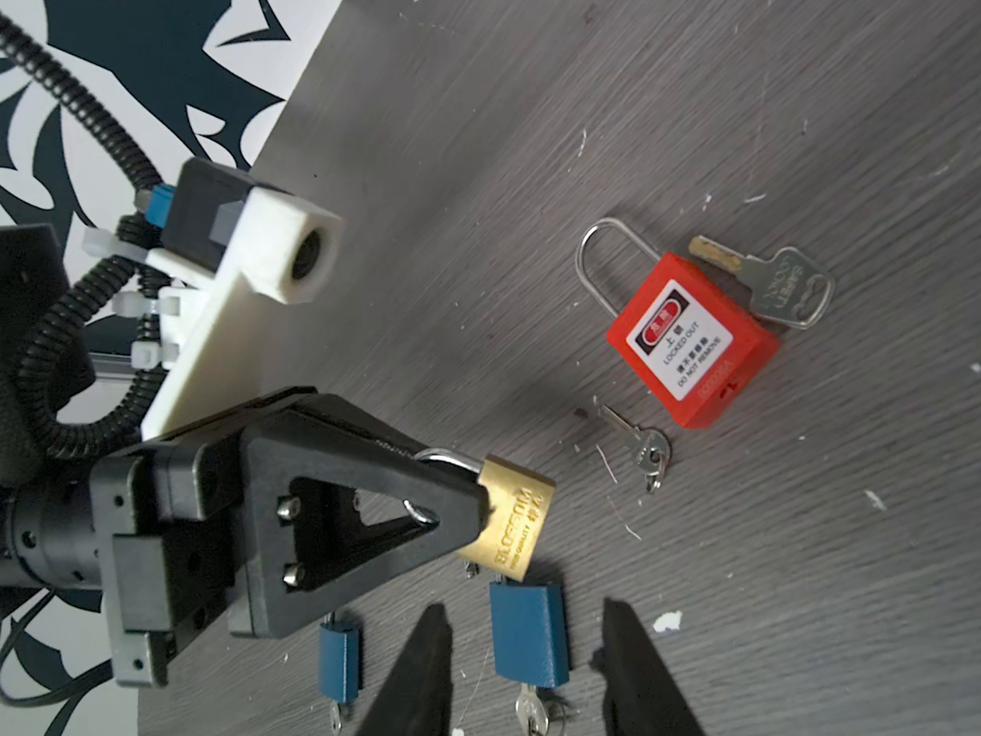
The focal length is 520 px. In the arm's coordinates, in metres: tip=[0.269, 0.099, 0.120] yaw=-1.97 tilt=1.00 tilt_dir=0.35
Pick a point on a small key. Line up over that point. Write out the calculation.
Small key: pixel (646, 441)
Where the gripper would land: (522, 629)
Error right in the picture ≈ -0.042 m (measured parallel to the ground, though from here the point appears right of the landing spot)
Error up in the picture ≈ 0.031 m
Picture right, in the arm's axes = (cos(yaw), sin(yaw)) = (cos(-1.97), sin(-1.97)) = (-0.389, -0.921)
Picture up, in the arm's axes = (-sin(yaw), cos(yaw)) = (0.921, -0.389)
Move = error right × picture right + error up × picture up = -0.042 × (-0.389, -0.921) + 0.031 × (0.921, -0.389) = (0.045, 0.027) m
Target = tip + move = (0.269, 0.099) + (0.045, 0.027) = (0.314, 0.126) m
Distance to move = √(0.045² + 0.027²) = 0.052 m
Lined up before the move (within 0.02 m)? 0.052 ≥ 0.02, so no
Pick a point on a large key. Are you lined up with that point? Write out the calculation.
Large key: pixel (786, 287)
Where the gripper would land: (522, 629)
Error right in the picture ≈ 0.014 m
Error up in the picture ≈ 0.078 m
Picture right, in the arm's axes = (cos(yaw), sin(yaw)) = (cos(-1.97), sin(-1.97)) = (-0.389, -0.921)
Picture up, in the arm's axes = (-sin(yaw), cos(yaw)) = (0.921, -0.389)
Move = error right × picture right + error up × picture up = 0.014 × (-0.389, -0.921) + 0.078 × (0.921, -0.389) = (0.066, -0.043) m
Target = tip + move = (0.269, 0.099) + (0.066, -0.043) = (0.335, 0.056) m
Distance to move = √(0.066² + (-0.043)²) = 0.079 m
Lined up (within 0.02 m)? 0.079 ≥ 0.02, so no
